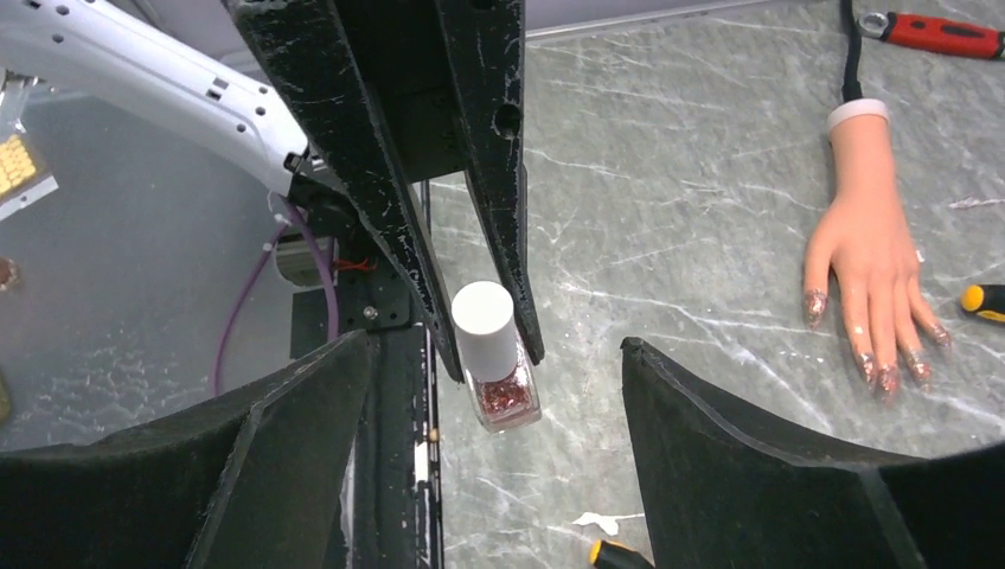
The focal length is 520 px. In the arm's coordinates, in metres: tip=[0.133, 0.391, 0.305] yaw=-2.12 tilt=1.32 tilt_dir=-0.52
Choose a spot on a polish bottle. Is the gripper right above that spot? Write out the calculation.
Polish bottle: pixel (493, 355)
Spot straight below the gripper: (491, 346)
Gap right in the image ~ 0.003 m
Gap up in the image ~ -0.006 m
Image right, in the arm's axes = (cos(yaw), sin(yaw)) = (cos(-2.12), sin(-2.12)) = (-0.522, -0.853)
Image up, in the arm's axes = (-sin(yaw), cos(yaw)) = (0.853, -0.522)
Move = gap right * image right + gap up * image up = 0.003 * (-0.522, -0.853) + (-0.006) * (0.853, -0.522) = (-0.007, 0.001) m
Target = tip + move = (0.133, 0.391) + (-0.007, 0.001) = (0.126, 0.392) m
Length of the move = sqrt((-0.007)**2 + 0.001**2) = 0.007 m
Lined up (within 0.02 m)? 0.007 < 0.02, so yes
